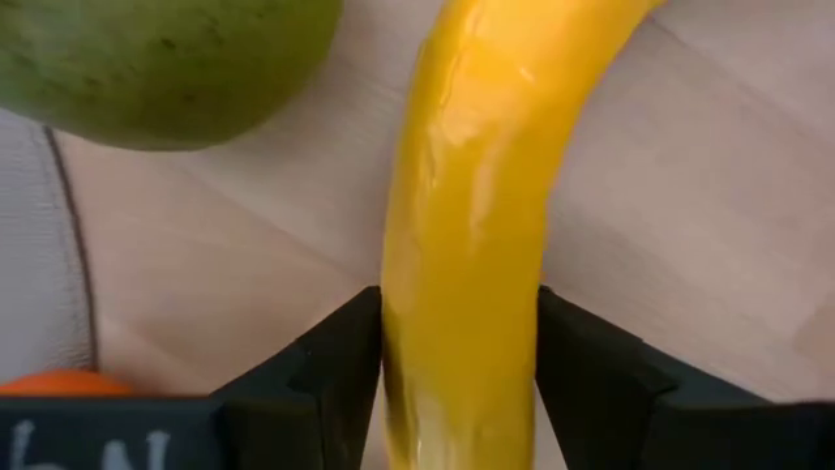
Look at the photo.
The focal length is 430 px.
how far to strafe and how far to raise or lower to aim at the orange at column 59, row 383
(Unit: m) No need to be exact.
0.10 m to the left / 0.02 m down
